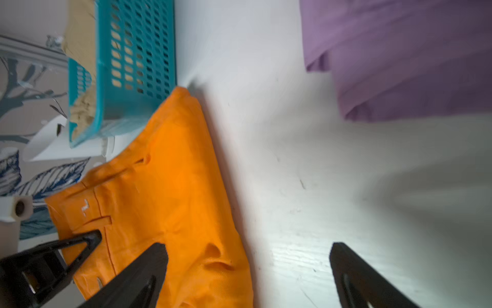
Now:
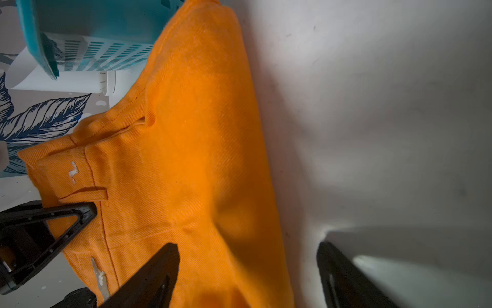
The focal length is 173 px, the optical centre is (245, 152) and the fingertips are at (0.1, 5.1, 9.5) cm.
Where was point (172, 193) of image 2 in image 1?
[163, 209]
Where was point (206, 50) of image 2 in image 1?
[185, 117]
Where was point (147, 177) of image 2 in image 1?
[142, 202]
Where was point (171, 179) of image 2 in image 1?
[161, 199]
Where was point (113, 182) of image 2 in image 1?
[115, 210]
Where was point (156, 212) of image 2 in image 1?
[151, 227]
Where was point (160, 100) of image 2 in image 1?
[157, 145]
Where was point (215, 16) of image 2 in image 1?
[188, 102]
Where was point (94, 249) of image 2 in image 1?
[100, 269]
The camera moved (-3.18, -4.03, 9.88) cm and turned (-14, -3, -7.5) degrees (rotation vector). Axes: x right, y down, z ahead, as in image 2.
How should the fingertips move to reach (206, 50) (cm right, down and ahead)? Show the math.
In image 1: (185, 117)
Lens distortion: small, but non-square pixels can throw off triangulation
Depth ≈ 9.2 cm
Right of the camera ≈ -2.1 cm
Down from the camera ≈ -5.1 cm
Offset = (right, down, depth) − fingertips = (-2.1, -5.1, 9.2) − (0.1, 5.1, 9.5) = (-2.2, -10.2, -0.3) cm
Between the fingers? no
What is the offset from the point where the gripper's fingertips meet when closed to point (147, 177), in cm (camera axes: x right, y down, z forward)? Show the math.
In image 1: (142, 202)
Lens distortion: small, but non-square pixels can throw off triangulation
Depth ≈ 17.8 cm
Right of the camera ≈ -10.1 cm
Down from the camera ≈ 2.4 cm
Offset = (right, down, depth) − fingertips = (-10.1, 2.4, 17.8) − (0.1, 5.1, 9.5) = (-10.2, -2.7, 8.3) cm
Between the fingers? no
